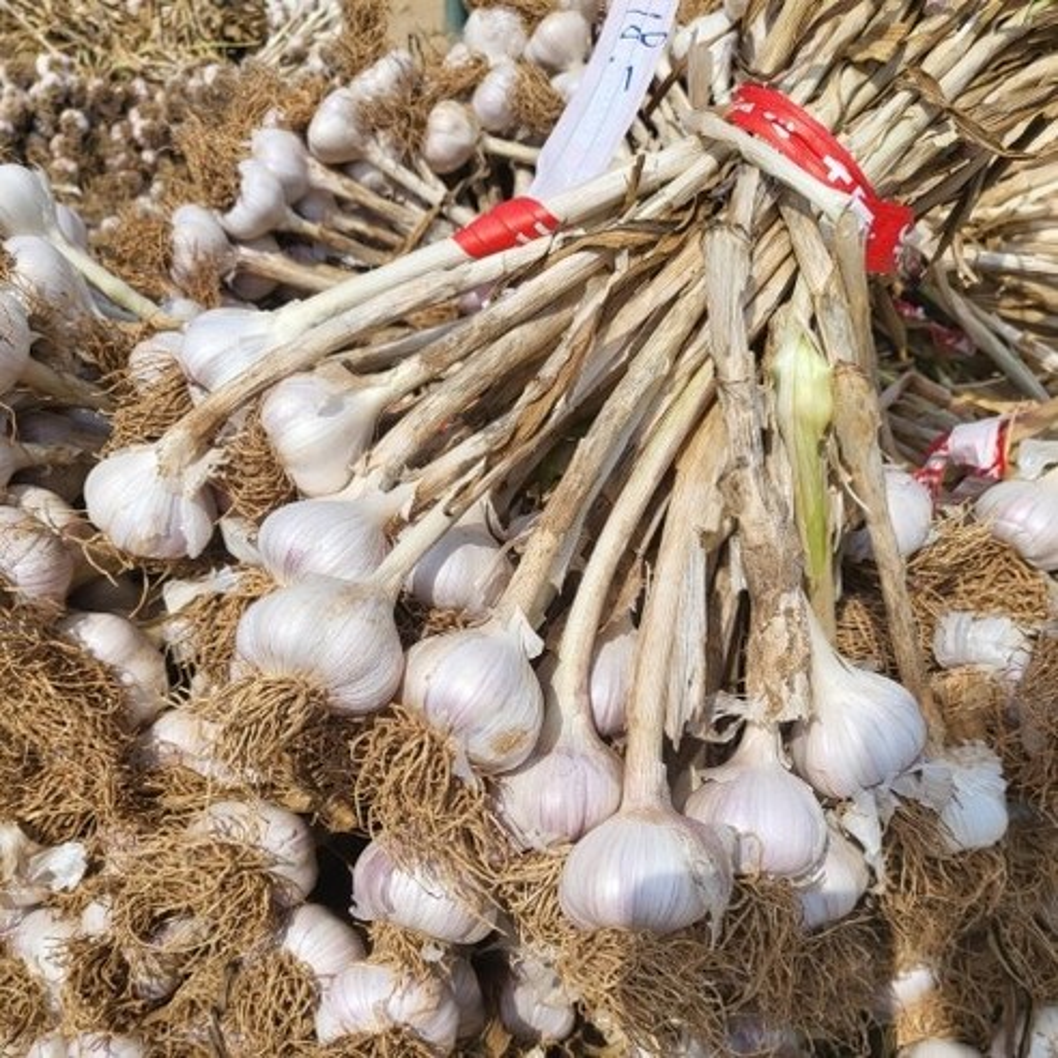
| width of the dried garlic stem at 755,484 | 0.015 m |
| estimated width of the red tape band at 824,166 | 0.016 m |
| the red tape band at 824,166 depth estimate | 0.680 m |
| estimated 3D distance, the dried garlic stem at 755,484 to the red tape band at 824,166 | 0.139 m |
